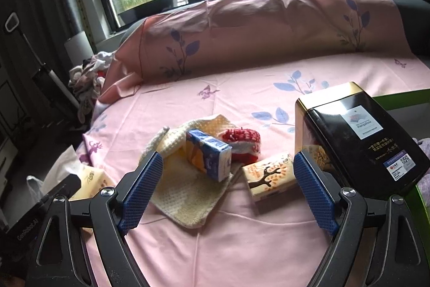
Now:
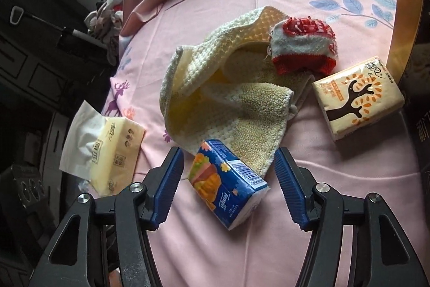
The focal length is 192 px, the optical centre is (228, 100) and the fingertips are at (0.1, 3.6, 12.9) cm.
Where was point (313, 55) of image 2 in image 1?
[241, 153]
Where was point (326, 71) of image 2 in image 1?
[251, 162]
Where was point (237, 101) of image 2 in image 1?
[193, 172]
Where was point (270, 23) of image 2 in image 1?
[220, 126]
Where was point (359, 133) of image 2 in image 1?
[272, 197]
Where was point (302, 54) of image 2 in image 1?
[233, 153]
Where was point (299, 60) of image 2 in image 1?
[232, 155]
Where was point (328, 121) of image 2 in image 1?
[250, 189]
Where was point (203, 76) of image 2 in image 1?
[173, 149]
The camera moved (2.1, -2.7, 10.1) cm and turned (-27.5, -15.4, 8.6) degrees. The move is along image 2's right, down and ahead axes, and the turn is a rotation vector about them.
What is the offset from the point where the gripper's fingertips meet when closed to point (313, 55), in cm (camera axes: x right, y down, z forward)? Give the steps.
Match in image 1: (241, 153)
Lens distortion: too large to triangulate
Depth ≈ 15.5 cm
Right of the camera ≈ 7.6 cm
Down from the camera ≈ -4.0 cm
From the fingertips = (right, down, depth) − fingertips = (7.6, -4.0, 15.5) − (0.1, 3.6, 12.9) = (7.5, -7.6, 2.6) cm
Between the fingers? no
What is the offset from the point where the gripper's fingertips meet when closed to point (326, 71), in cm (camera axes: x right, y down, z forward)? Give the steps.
Match in image 1: (251, 162)
Lens distortion: too large to triangulate
Depth ≈ 15.9 cm
Right of the camera ≈ 9.1 cm
Down from the camera ≈ -2.7 cm
From the fingertips = (right, down, depth) − fingertips = (9.1, -2.7, 15.9) − (0.1, 3.6, 12.9) = (9.0, -6.3, 3.0) cm
Between the fingers? no
